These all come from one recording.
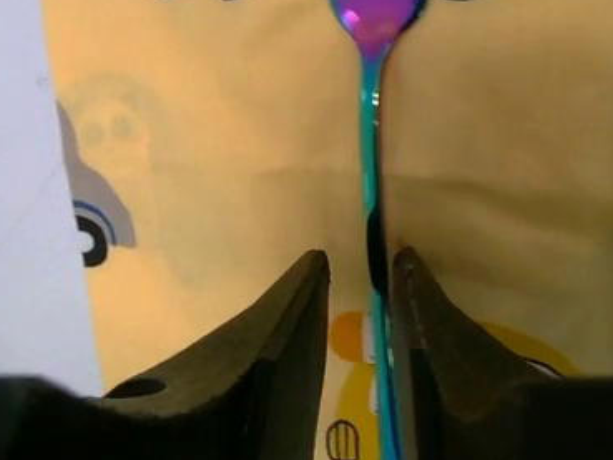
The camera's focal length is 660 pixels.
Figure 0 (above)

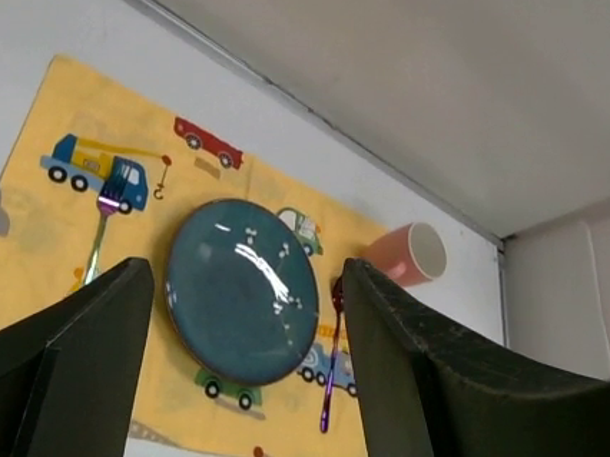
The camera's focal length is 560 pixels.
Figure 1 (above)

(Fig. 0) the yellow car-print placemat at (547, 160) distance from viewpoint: 120 mm
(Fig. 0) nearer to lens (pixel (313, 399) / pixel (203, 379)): Pixel (203, 379)
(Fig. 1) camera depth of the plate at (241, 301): 644 mm
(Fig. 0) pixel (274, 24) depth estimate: 147 mm
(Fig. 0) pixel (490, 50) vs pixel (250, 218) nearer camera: Pixel (490, 50)
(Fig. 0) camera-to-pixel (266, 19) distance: 148 mm
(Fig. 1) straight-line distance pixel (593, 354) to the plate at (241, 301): 634 mm
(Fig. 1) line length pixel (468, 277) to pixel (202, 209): 563 mm
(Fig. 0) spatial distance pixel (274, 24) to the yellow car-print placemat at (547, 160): 68 mm
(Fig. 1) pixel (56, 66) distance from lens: 579 mm
